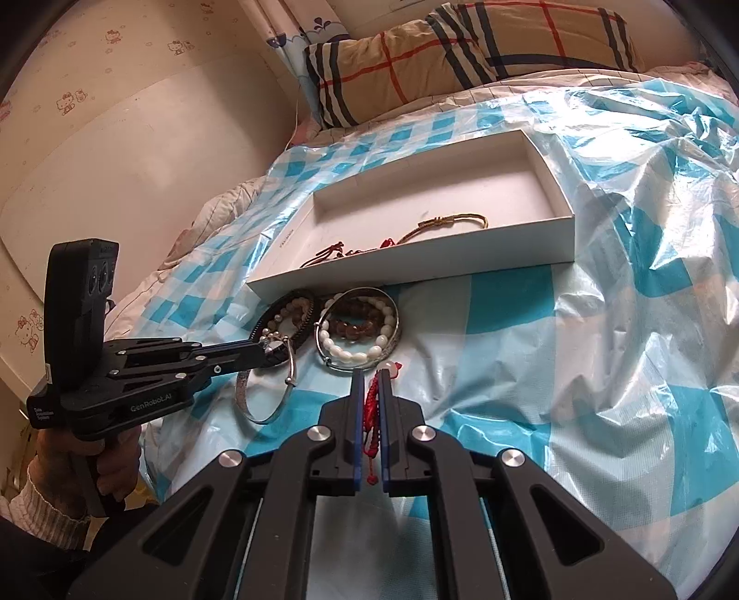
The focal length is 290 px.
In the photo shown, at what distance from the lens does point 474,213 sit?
23.2 centimetres

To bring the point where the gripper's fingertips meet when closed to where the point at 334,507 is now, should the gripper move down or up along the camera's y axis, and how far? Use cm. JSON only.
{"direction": "down", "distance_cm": 4.9}

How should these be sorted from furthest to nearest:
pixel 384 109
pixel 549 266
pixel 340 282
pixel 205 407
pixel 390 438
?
pixel 384 109, pixel 340 282, pixel 205 407, pixel 549 266, pixel 390 438

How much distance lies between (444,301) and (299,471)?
151 mm

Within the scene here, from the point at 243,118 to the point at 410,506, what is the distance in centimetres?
132.3

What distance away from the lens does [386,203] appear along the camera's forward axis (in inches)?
12.61

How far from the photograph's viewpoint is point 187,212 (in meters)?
0.789

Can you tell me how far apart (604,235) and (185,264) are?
68.7 cm

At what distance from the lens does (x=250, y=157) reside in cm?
96.8

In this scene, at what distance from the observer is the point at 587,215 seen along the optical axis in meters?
0.145

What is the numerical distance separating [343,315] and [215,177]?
0.985 m

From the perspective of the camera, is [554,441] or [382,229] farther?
[382,229]

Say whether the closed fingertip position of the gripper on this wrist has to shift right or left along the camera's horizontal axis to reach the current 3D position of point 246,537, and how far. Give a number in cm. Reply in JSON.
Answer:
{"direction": "left", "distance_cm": 3.3}

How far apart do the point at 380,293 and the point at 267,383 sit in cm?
11.0

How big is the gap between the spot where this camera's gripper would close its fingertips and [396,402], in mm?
33

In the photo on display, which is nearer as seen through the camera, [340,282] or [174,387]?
[174,387]

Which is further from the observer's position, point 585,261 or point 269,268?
point 269,268

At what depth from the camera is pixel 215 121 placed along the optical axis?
2.641 feet

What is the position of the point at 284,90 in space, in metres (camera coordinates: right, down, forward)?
(-0.428, -1.070, 1.035)

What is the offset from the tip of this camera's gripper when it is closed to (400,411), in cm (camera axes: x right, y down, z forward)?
(0.9, -0.2, -3.7)

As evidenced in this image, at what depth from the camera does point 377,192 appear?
34.7 centimetres

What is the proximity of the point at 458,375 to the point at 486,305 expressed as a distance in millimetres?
52

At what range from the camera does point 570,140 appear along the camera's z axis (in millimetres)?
220

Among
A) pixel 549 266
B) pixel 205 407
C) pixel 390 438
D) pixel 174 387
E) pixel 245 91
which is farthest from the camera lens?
pixel 245 91

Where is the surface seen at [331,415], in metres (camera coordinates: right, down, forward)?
(-0.013, 0.036, 0.090)

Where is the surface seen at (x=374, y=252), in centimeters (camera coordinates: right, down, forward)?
(0.2, -4.0, 19.6)

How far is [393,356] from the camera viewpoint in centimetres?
17.7
